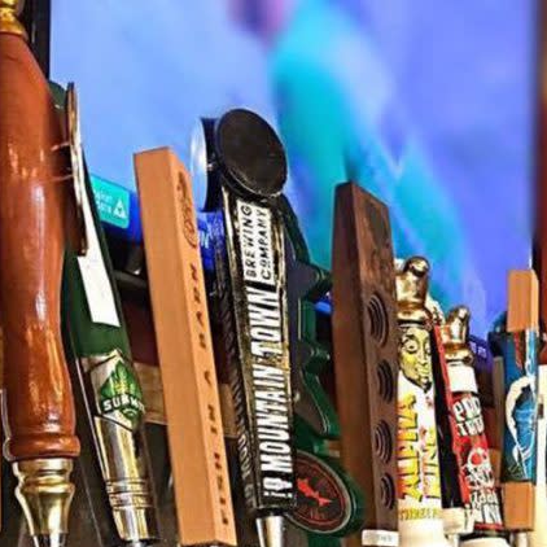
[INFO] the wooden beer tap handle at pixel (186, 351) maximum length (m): 0.24
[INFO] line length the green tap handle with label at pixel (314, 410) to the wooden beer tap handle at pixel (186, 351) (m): 0.17
